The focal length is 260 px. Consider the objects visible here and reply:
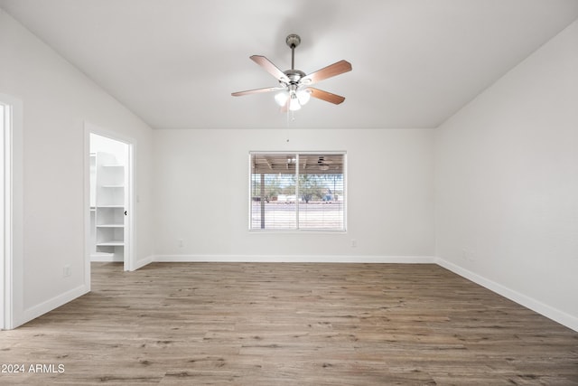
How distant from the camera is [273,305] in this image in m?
2.75

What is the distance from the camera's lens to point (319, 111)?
3984 mm

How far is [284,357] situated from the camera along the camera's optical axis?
6.08ft

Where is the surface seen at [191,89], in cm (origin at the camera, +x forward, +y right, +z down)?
(342, -130, -136)

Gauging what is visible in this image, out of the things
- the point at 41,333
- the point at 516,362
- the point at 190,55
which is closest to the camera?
the point at 516,362

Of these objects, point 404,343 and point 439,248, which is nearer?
point 404,343

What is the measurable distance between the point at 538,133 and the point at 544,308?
1.75m

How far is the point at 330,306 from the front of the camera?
2707 mm

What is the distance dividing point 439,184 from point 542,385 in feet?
10.6

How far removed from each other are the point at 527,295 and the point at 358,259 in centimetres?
221

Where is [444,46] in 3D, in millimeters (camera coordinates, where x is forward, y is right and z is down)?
(2615, 1579, -1483)

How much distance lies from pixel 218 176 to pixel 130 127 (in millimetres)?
1494

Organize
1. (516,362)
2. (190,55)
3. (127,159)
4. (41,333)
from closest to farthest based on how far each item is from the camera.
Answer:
(516,362) < (41,333) < (190,55) < (127,159)

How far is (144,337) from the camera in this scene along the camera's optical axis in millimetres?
2107

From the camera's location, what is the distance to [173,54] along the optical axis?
9.05ft

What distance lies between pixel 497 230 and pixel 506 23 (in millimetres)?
2236

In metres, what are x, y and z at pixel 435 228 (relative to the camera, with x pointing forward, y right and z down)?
(4.49, 2.56, 0.61)

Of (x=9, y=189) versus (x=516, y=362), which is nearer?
(x=516, y=362)

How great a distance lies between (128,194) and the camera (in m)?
3.97

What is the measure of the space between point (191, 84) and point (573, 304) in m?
4.58

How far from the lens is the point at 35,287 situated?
2.46m

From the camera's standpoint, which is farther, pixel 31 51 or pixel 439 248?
pixel 439 248

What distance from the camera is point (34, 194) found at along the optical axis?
96.6 inches
